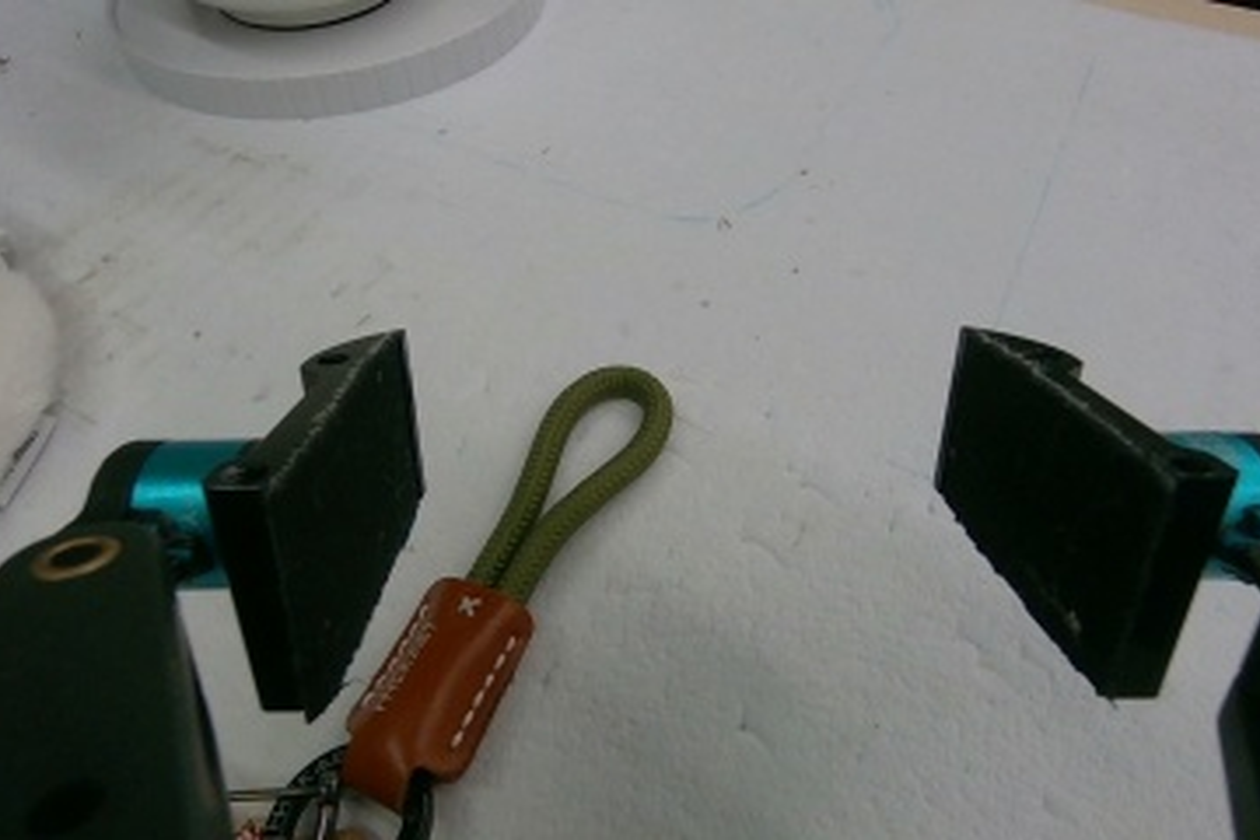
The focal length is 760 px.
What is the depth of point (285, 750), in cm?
13.6
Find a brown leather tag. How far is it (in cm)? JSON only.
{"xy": [425, 708], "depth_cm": 12.7}
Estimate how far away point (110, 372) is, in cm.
19.3
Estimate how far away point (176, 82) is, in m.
0.265
